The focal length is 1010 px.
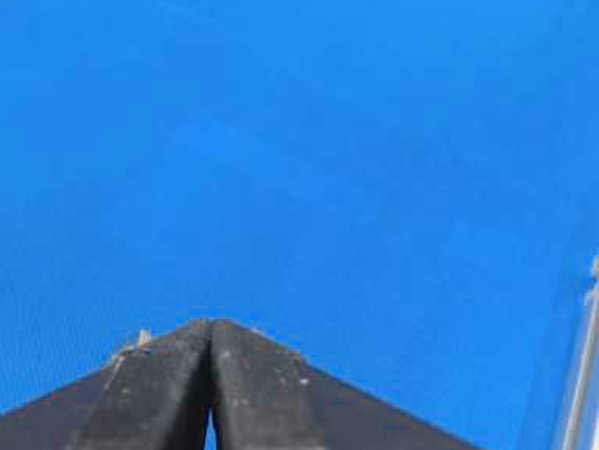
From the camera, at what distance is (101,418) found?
10.1 centimetres

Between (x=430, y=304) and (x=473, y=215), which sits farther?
(x=473, y=215)

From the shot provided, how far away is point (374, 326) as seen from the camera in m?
0.307

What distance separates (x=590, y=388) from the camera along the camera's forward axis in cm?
28.7

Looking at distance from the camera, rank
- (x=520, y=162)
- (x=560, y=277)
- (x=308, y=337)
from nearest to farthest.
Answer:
(x=308, y=337) < (x=560, y=277) < (x=520, y=162)

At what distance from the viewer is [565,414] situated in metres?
0.295

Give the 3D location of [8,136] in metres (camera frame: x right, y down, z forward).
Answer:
(-0.093, -0.029, 0.322)

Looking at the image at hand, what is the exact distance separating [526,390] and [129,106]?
16.1cm

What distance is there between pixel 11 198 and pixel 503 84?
210mm

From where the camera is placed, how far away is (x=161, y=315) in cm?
28.7

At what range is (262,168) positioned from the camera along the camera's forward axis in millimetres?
343

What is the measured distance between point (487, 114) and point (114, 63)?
0.475ft

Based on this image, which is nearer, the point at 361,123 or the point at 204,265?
the point at 204,265

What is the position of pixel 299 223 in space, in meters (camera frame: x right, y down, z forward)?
(0.000, 0.000, 0.329)

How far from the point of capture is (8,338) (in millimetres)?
266

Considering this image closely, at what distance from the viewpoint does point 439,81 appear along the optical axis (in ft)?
1.340

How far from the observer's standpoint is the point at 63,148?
0.325 meters

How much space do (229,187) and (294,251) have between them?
3.2cm

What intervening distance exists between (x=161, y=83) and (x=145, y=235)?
0.252 feet

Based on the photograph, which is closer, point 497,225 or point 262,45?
point 497,225

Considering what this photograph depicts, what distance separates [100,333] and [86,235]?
0.122 feet

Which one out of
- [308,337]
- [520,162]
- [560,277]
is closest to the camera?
[308,337]

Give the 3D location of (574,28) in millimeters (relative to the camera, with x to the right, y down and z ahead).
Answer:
(121, -86, 464)
